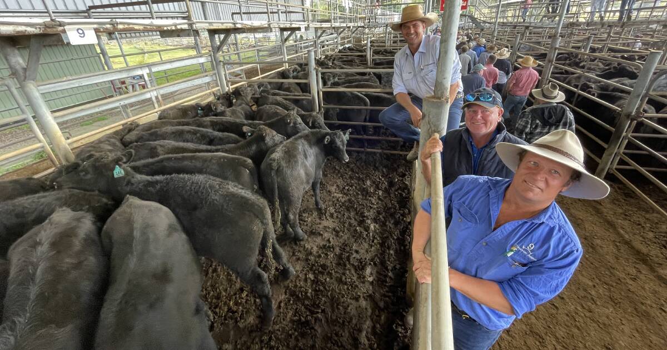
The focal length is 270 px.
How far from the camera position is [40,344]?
178 cm

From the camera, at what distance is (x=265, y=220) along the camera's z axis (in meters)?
2.86

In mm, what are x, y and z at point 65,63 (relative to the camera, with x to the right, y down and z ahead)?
(-10855, -4511, 11031)

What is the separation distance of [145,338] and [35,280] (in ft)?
3.36

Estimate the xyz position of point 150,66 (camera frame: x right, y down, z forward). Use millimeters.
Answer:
(-3812, -2250, 5672)

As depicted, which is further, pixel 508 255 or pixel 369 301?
pixel 369 301

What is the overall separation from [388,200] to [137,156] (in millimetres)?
4211

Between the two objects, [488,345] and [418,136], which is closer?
[488,345]

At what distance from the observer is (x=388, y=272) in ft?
11.4

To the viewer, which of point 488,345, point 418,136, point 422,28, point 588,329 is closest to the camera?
point 488,345

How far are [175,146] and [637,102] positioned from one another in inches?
290

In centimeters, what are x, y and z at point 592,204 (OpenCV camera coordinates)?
(420, 48, 443)

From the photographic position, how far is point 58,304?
197 centimetres

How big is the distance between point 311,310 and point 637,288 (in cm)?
372

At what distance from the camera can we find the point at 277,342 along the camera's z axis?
109 inches

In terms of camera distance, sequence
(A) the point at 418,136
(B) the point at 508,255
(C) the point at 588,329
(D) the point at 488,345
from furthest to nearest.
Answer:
(A) the point at 418,136, (C) the point at 588,329, (D) the point at 488,345, (B) the point at 508,255

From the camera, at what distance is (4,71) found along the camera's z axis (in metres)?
9.20

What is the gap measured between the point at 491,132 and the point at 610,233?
10.4 feet

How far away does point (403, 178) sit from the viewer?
18.0 feet

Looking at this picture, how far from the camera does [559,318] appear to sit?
9.43 ft

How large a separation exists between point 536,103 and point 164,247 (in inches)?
220

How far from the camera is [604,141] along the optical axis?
5.97 meters

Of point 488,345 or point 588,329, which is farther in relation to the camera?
point 588,329
